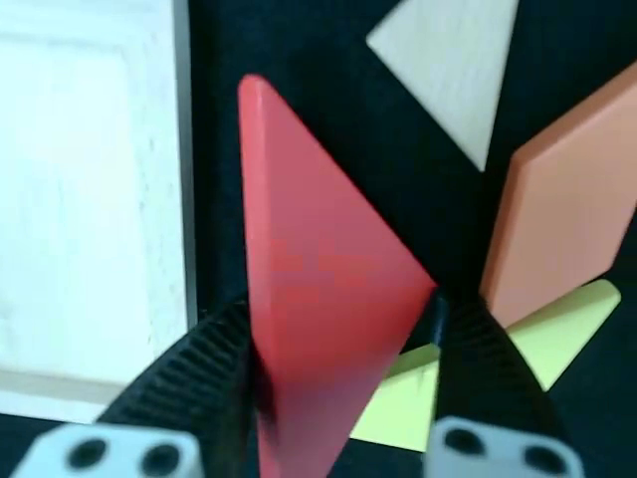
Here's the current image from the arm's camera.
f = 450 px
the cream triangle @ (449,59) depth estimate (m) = 0.08
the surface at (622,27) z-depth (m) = 0.09
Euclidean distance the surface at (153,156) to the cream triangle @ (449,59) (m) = 0.06
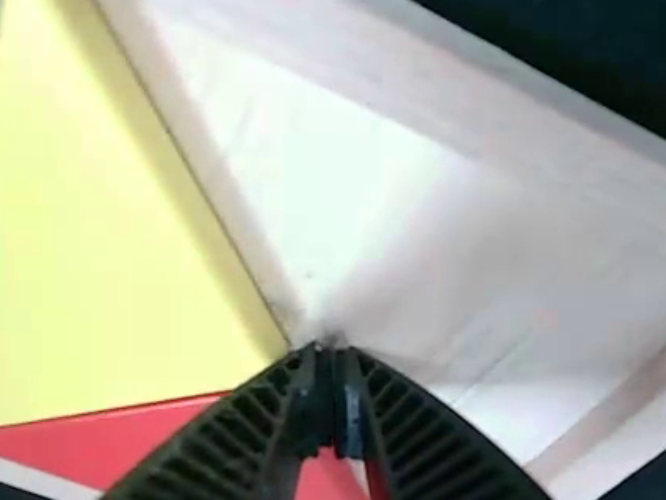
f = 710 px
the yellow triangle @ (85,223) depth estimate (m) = 0.11
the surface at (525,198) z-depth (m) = 0.10
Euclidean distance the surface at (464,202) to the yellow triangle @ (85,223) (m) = 0.06
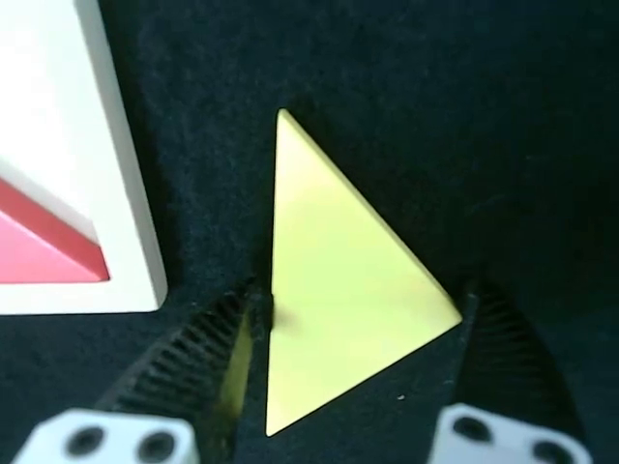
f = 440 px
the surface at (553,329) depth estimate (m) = 0.12
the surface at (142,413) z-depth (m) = 0.08
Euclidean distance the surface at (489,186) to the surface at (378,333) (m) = 0.05
